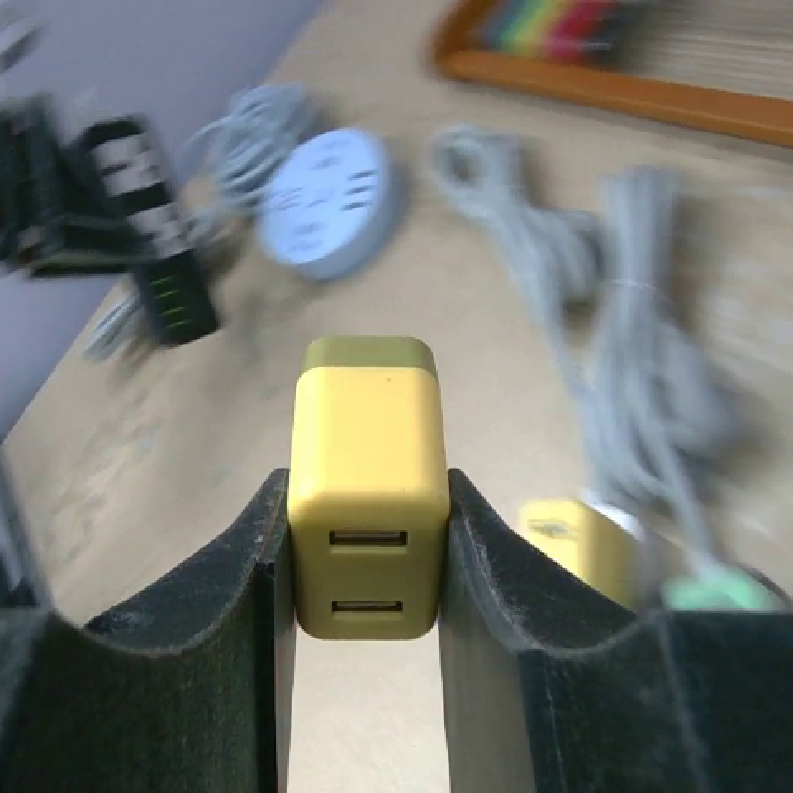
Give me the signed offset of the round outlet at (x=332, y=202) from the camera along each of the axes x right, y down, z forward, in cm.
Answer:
(-3.3, -14.6, 50.9)
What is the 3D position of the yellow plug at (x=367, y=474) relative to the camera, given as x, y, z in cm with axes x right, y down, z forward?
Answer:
(-0.2, 1.0, 11.2)
